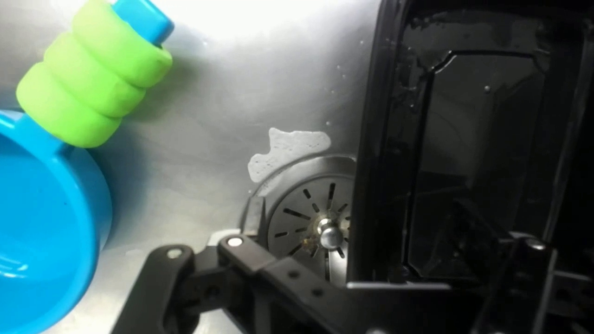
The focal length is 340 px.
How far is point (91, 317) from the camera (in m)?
0.209
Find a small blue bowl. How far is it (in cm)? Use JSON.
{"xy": [41, 208], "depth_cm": 18.9}
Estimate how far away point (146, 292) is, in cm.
9.0
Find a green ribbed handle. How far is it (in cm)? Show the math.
Position in the image: (93, 76)
Edge pixels: (47, 131), (133, 29)
Apparent size = sqrt((133 - 47)^2 + (131 - 29)^2) = 133 px
Actual size ≈ 5.1 cm
Depth = focal length * actual size / apparent size = 340 * 5.1 / 133 = 13.0 cm
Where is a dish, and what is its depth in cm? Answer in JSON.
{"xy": [482, 116], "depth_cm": 18.4}
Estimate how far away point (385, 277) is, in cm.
20.7
